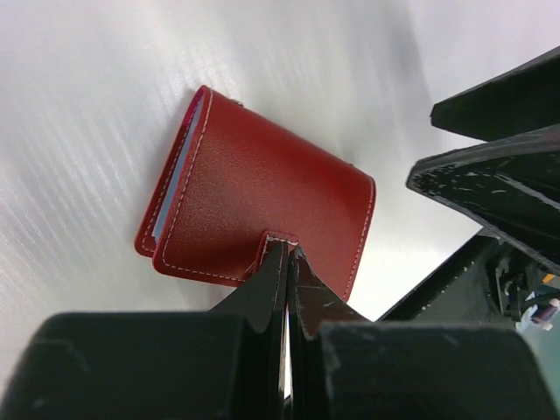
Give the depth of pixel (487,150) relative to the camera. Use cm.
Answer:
approx. 12.9 centimeters
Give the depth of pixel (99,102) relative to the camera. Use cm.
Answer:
approx. 12.8 centimeters
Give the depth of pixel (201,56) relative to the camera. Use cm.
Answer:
approx. 14.4 centimeters
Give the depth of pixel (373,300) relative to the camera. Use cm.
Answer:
approx. 23.0 centimeters
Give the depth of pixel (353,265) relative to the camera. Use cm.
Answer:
approx. 17.7 centimeters
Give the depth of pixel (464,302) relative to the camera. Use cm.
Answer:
approx. 28.8 centimeters
